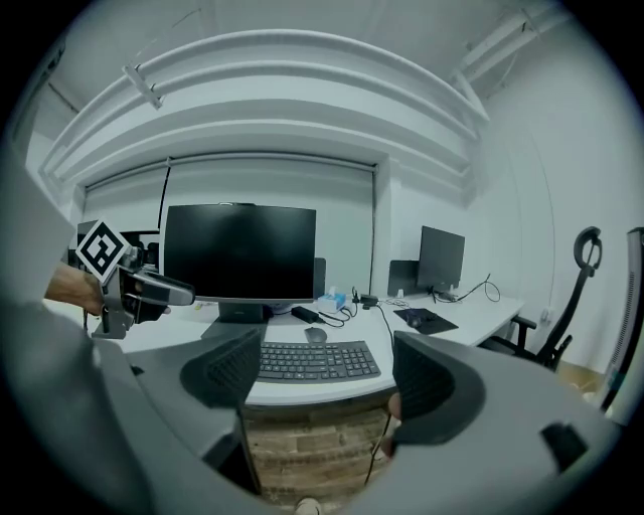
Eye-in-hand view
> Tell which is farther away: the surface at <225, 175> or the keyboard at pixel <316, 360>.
surface at <225, 175>
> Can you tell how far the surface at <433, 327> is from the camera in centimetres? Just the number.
52.8
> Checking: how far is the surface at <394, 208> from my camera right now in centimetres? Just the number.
100.4
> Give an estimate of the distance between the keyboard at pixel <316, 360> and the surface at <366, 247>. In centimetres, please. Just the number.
99.7
